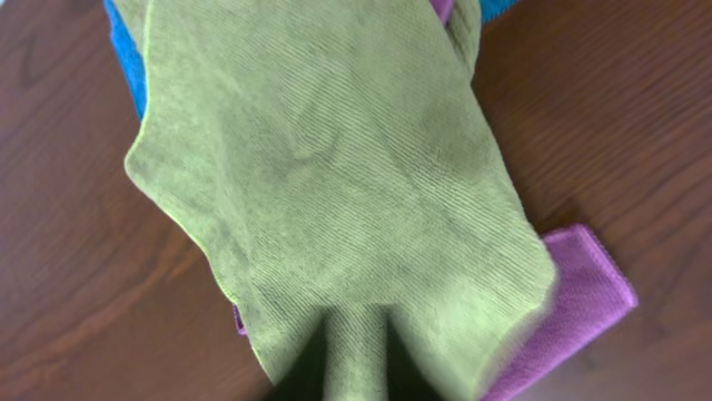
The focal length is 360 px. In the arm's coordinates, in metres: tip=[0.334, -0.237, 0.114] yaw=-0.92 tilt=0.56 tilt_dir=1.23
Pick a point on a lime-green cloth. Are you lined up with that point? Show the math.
Lime-green cloth: at (325, 72)
Going straight down, the gripper lands at: (417, 271)
Offset right in the picture ~ -0.042 m
Offset up in the picture ~ 0.103 m
Picture right, in the arm's axes = (cos(yaw), sin(yaw)) = (cos(-0.92), sin(-0.92)) = (0.606, -0.796)
Picture up, in the arm's axes = (-sin(yaw), cos(yaw)) = (0.796, 0.606)
Move = offset right * picture right + offset up * picture up = -0.042 * (0.606, -0.796) + 0.103 * (0.796, 0.606) = (0.057, 0.096) m
Goal = tip + move = (0.334, -0.237) + (0.057, 0.096) = (0.391, -0.141) m
Length of the move = sqrt(0.057**2 + 0.096**2) = 0.112 m
Lined up (within 0.02 m)? 0.112 >= 0.02, so no
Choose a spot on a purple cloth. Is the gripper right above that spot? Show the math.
Purple cloth: at (594, 295)
Going straight down, the gripper lands at: (417, 271)
Offset right in the picture ~ 0.084 m
Offset up in the picture ~ -0.009 m
Picture right, in the arm's axes = (cos(yaw), sin(yaw)) = (cos(-0.92), sin(-0.92)) = (0.606, -0.796)
Picture up, in the arm's axes = (-sin(yaw), cos(yaw)) = (0.796, 0.606)
Move = offset right * picture right + offset up * picture up = 0.084 * (0.606, -0.796) + (-0.009) * (0.796, 0.606) = (0.044, -0.072) m
Goal = tip + move = (0.334, -0.237) + (0.044, -0.072) = (0.378, -0.309) m
Length of the move = sqrt(0.044**2 + (-0.072)**2) = 0.084 m
Lined up (within 0.02 m)? 0.084 >= 0.02, so no
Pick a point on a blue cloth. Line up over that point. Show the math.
Blue cloth: at (127, 43)
Going straight down, the gripper lands at: (417, 271)
Offset right in the picture ~ -0.233 m
Offset up in the picture ~ 0.165 m
Picture right, in the arm's axes = (cos(yaw), sin(yaw)) = (cos(-0.92), sin(-0.92)) = (0.606, -0.796)
Picture up, in the arm's axes = (-sin(yaw), cos(yaw)) = (0.796, 0.606)
Move = offset right * picture right + offset up * picture up = -0.233 * (0.606, -0.796) + 0.165 * (0.796, 0.606) = (-0.010, 0.285) m
Goal = tip + move = (0.334, -0.237) + (-0.010, 0.285) = (0.324, 0.048) m
Length of the move = sqrt((-0.010)**2 + 0.285**2) = 0.285 m
Lined up already (within 0.02 m)? 0.285 >= 0.02, so no
